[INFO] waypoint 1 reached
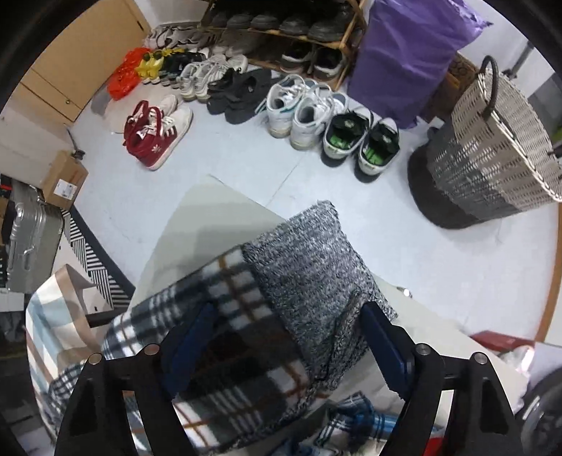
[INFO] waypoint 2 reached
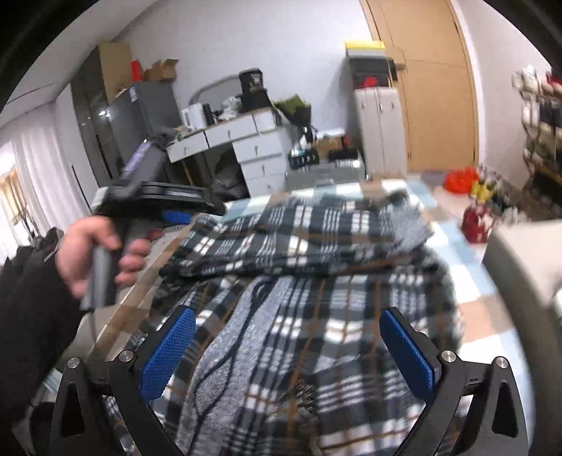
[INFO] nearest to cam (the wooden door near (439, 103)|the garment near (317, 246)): The garment
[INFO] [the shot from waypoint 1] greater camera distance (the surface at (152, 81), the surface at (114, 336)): The surface at (152, 81)
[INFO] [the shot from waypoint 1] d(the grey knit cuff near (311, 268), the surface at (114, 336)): 15.8cm
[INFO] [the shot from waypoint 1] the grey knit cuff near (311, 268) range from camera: 11.8cm
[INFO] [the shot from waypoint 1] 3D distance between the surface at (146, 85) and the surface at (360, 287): 128.8cm
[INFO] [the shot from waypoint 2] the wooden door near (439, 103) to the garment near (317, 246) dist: 193.9cm
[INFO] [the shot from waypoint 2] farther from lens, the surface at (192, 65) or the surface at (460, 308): The surface at (192, 65)
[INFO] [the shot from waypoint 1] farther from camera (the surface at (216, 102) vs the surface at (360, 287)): The surface at (216, 102)
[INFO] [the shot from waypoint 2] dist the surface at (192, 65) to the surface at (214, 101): 51.2cm
